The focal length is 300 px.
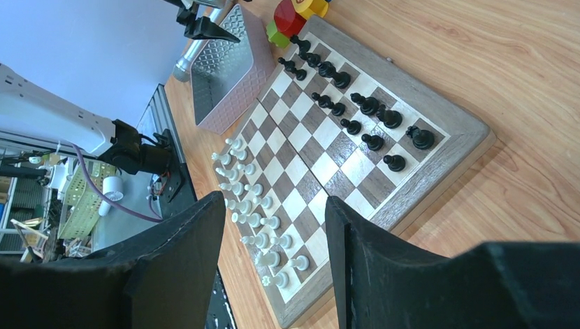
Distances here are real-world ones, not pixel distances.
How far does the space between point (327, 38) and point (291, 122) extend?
4.54 inches

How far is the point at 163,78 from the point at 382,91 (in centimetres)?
74.5

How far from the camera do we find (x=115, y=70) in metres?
0.795

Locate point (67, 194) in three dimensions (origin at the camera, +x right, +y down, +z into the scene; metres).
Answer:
(-0.832, 0.113, 1.098)

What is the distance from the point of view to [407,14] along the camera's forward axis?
1.100 feet

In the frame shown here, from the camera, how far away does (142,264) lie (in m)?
0.064

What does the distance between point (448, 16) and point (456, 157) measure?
15.6cm

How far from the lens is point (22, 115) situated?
462mm

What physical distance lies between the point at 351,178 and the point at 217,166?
0.268m

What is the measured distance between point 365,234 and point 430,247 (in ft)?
0.689

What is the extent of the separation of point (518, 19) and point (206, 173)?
0.495 metres

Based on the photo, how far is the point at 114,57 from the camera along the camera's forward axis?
0.774m

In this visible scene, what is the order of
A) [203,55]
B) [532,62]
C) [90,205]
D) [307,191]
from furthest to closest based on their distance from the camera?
1. [90,205]
2. [203,55]
3. [307,191]
4. [532,62]

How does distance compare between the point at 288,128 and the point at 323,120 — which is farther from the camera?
the point at 288,128

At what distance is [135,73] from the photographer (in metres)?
0.825

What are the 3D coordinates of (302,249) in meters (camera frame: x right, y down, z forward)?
(0.014, 0.095, 0.335)

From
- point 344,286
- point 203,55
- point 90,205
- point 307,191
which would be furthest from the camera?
point 90,205

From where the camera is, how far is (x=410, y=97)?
28.5 centimetres

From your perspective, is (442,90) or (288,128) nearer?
(442,90)

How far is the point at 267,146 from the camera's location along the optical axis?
1.374 ft

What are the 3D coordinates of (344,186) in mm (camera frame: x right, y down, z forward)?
(57, 23, 314)

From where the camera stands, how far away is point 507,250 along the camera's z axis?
3.4 centimetres

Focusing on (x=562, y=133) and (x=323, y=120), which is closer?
(x=562, y=133)
